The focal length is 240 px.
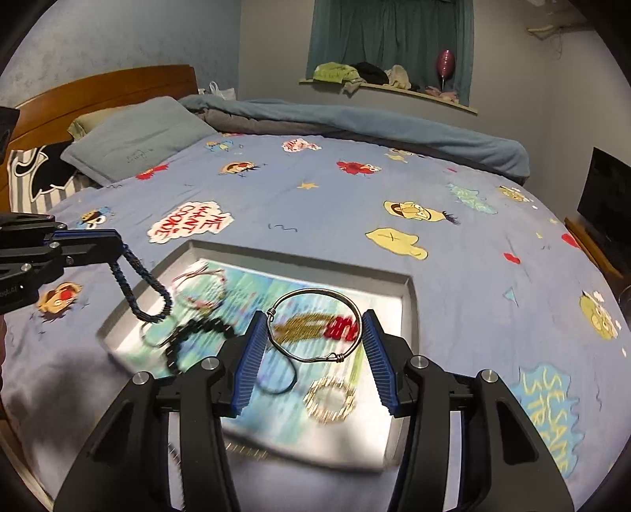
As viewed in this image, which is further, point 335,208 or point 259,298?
point 335,208

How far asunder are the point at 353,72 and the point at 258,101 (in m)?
1.034

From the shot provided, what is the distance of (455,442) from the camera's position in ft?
0.418

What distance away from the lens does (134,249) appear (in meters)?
0.333

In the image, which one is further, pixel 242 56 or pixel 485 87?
pixel 242 56

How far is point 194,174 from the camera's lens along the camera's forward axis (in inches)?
23.74

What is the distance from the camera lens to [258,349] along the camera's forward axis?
0.101 metres

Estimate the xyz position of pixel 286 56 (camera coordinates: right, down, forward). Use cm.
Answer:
(-23.5, -182.7, 163.1)

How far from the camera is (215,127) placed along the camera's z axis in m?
1.050

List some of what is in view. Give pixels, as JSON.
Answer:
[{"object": "thin silver wire bangle", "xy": [314, 325]}]

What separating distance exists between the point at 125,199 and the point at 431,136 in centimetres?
112.5

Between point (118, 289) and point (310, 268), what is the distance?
0.907 ft

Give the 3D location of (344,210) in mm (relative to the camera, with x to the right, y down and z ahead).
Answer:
(58, -87, 439)

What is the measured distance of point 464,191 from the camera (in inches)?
22.42

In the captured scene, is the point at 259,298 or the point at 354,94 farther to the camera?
the point at 354,94

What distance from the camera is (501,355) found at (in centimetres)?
18.7

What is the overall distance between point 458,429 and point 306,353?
0.156m

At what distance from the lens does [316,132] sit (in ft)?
3.241
